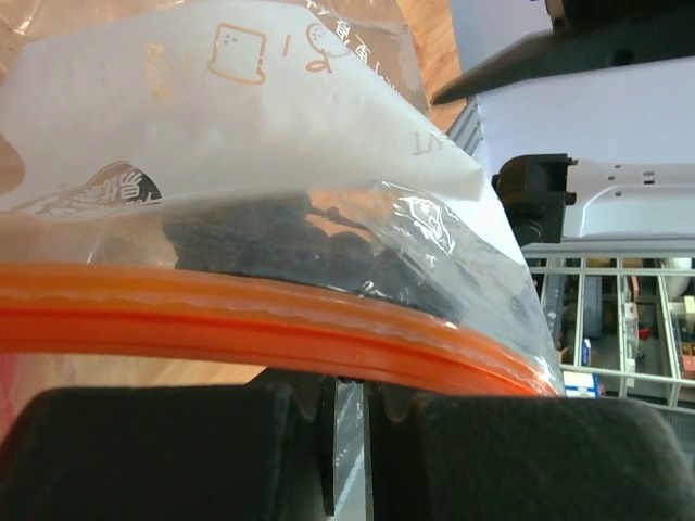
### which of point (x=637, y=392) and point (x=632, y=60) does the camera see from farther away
point (x=637, y=392)

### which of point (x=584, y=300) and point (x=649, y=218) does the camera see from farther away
point (x=584, y=300)

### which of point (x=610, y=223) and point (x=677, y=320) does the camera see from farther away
point (x=677, y=320)

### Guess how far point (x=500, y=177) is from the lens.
43.4 cm

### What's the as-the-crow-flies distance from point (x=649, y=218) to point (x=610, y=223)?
3.1 cm

